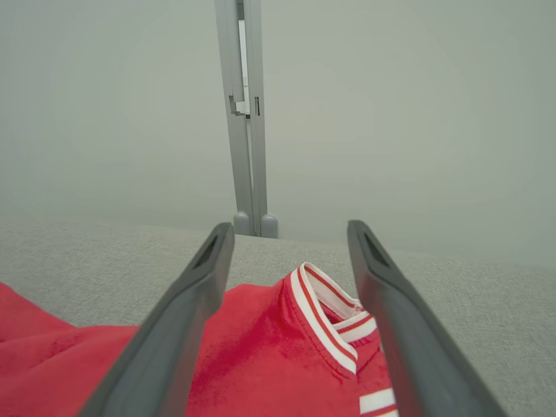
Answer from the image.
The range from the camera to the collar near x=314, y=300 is 21.6 centimetres.
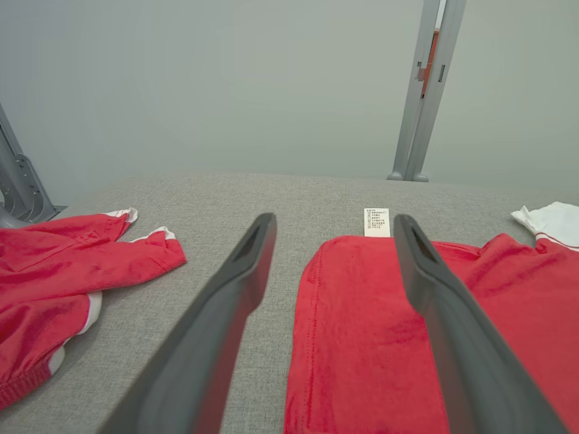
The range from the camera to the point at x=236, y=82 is 65.0 centimetres.
